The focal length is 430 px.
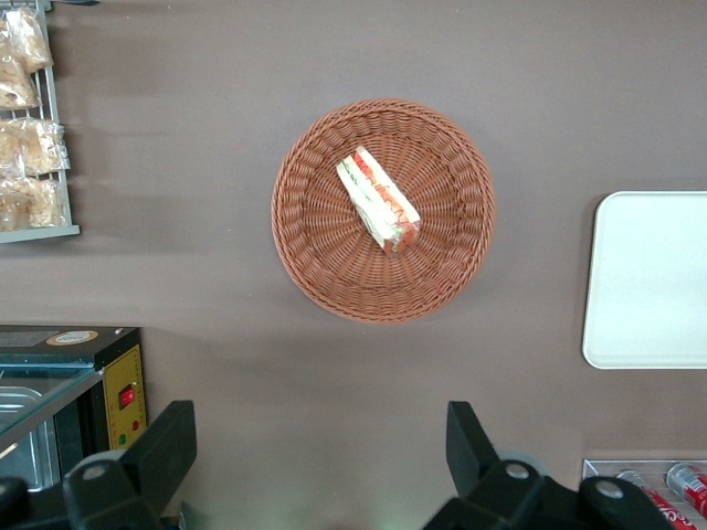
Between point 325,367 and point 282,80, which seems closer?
point 282,80

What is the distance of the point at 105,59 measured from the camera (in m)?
0.58

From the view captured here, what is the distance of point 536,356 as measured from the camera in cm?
64.8

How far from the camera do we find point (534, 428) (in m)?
0.67

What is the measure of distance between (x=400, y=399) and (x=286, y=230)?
12.30 inches

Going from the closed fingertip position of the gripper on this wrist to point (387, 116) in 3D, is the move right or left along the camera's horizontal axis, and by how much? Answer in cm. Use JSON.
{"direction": "right", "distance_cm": 5.2}

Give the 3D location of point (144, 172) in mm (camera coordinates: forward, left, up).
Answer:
(604, 301, 139)

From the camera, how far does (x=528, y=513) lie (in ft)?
0.30

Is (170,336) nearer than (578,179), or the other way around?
(578,179)

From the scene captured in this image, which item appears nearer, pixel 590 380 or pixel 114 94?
pixel 114 94

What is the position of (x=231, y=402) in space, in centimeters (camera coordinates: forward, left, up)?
(66.5, 19.5, -20.5)

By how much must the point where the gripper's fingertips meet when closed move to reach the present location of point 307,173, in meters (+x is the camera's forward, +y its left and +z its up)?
(0.422, 0.055, 0.185)

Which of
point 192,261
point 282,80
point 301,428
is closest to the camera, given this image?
point 282,80

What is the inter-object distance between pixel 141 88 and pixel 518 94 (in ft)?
1.69

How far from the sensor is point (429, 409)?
0.67 metres

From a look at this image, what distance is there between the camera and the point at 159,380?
659mm

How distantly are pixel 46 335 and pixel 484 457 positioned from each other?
0.68 meters

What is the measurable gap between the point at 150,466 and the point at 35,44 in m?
0.66

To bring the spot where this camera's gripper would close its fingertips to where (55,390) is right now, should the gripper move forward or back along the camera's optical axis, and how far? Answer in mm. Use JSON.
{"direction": "forward", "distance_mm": 305}

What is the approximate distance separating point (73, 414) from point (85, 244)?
0.24 metres

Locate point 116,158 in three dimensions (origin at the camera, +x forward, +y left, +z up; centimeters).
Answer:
(60.1, 33.9, 15.9)

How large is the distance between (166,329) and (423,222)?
41.5 centimetres

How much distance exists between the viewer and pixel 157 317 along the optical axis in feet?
2.10

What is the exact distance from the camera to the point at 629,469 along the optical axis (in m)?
0.68

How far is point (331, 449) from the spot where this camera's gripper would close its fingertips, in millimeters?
565

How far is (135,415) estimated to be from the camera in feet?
2.03

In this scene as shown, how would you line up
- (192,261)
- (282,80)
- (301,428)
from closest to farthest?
(282,80) < (192,261) < (301,428)
